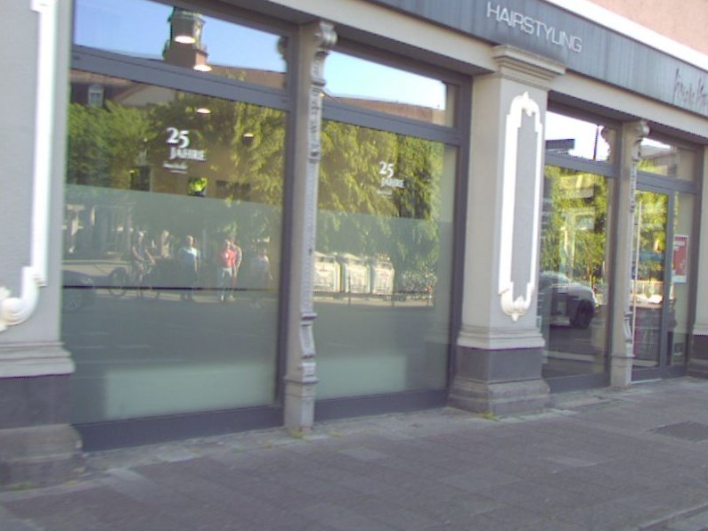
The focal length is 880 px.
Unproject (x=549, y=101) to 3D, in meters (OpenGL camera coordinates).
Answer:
(2.00, 1.61, -9.13)

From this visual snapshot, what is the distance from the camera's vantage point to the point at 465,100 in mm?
8250

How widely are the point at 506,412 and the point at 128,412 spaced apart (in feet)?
11.6

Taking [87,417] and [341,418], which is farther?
[341,418]

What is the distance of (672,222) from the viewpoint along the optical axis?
1122cm

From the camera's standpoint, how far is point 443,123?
26.3 ft

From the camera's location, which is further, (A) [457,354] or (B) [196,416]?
(A) [457,354]

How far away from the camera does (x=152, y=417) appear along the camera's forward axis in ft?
19.5

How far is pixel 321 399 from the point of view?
23.0 ft

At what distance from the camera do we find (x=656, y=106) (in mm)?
10201

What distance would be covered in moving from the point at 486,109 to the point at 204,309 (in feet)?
11.1

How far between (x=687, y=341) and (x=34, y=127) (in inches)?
382

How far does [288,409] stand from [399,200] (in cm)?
235

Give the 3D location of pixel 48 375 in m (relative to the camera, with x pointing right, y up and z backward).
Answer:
(-3.44, -1.20, -9.87)

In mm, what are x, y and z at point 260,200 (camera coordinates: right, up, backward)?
(-700, 459, -6563)

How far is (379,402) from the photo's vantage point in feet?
24.6

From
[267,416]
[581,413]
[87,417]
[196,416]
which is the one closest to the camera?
[87,417]

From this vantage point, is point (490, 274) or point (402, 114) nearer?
point (402, 114)

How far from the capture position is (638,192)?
33.7 feet

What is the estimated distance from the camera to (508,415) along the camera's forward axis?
25.3 ft

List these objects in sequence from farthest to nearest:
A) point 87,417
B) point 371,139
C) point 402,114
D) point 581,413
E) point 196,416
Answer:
point 371,139, point 581,413, point 402,114, point 196,416, point 87,417

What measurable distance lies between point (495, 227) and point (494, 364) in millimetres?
1208

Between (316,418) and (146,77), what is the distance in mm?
2849
